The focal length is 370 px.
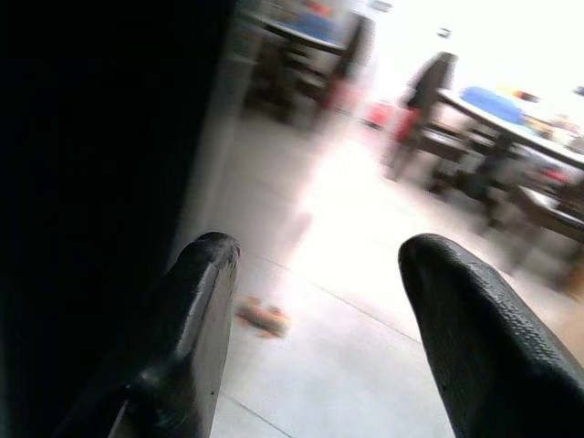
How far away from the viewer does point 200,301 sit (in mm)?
67

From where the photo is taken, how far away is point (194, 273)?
7.3 centimetres

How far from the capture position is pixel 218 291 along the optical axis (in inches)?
2.97

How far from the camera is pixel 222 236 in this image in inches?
3.79

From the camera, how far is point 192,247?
0.084 metres

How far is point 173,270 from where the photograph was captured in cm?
7.5

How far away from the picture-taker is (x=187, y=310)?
64mm

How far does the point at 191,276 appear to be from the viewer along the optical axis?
72 millimetres
